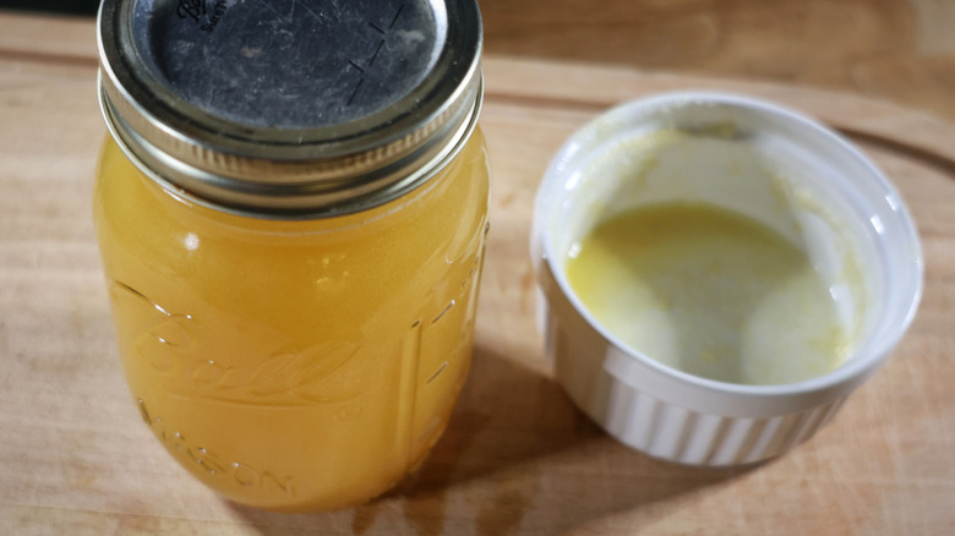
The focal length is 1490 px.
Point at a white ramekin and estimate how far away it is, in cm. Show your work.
Location: (686, 397)
Edges: (565, 389), (873, 165)
Size in pixels = √((873 − 565)² + (389 − 165)²) = 381 px
Physical size ≈ 8.8 cm
Distance = focal length × physical size / size in pixels = 1490 × 8.8 / 381 = 34.4 cm
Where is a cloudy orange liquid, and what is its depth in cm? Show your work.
Location: (296, 333)
Edges: (116, 326), (469, 337)
Size in pixels = √((469 − 116)² + (337 − 326)²) = 353 px
Physical size ≈ 6.9 cm
Distance = focal length × physical size / size in pixels = 1490 × 6.9 / 353 = 29.1 cm
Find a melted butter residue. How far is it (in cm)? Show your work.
Location: (710, 295)
Edges: (578, 249), (850, 349)
Size in pixels = √((850 − 578)² + (349 − 249)²) = 290 px
Physical size ≈ 7.0 cm
Distance = focal length × physical size / size in pixels = 1490 × 7.0 / 290 = 36.0 cm
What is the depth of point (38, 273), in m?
0.37
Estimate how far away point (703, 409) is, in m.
0.32
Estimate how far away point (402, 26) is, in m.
0.28
